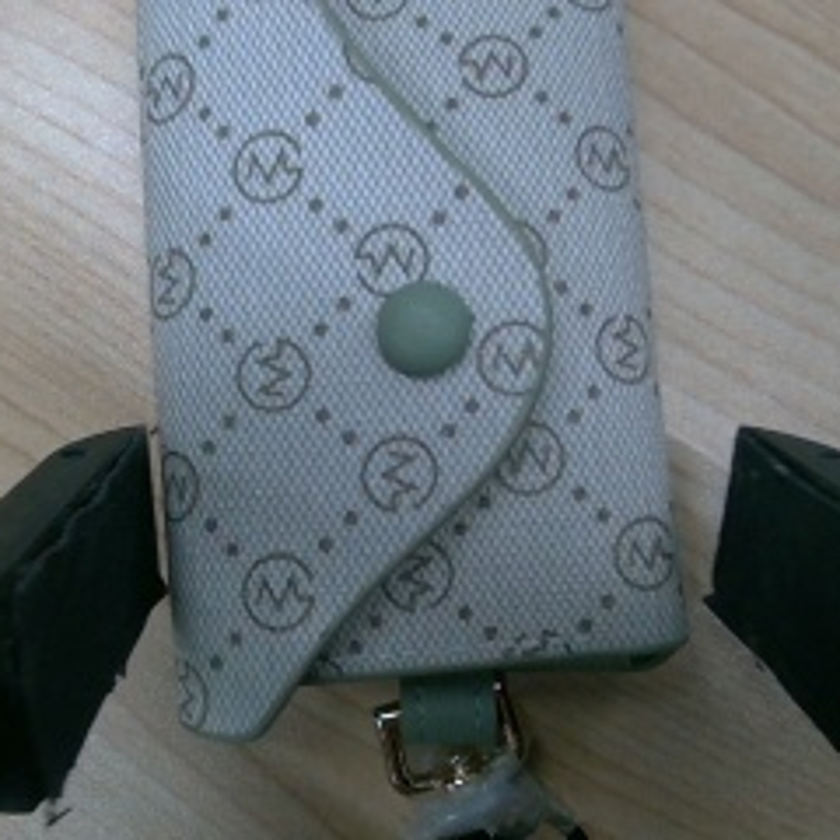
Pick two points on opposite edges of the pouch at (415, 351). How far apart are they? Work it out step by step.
Actual size ~ 5.8 cm
Opposite edges: (160, 371), (652, 334)
Size in pixels = sqrt((652 - 160)**2 + (371 - 334)**2) = 493 px
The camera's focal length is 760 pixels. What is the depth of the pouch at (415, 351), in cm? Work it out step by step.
Distance from the camera = focal length * actual size / size in pixels = 760 * 5.8 / 493 = 8.9 cm
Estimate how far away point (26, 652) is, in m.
0.061
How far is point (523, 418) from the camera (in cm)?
8.5
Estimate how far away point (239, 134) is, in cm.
8.9
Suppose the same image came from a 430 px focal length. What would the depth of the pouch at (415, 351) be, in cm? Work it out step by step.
Distance from the camera = focal length * actual size / size in pixels = 430 * 5.8 / 493 = 5.1 cm
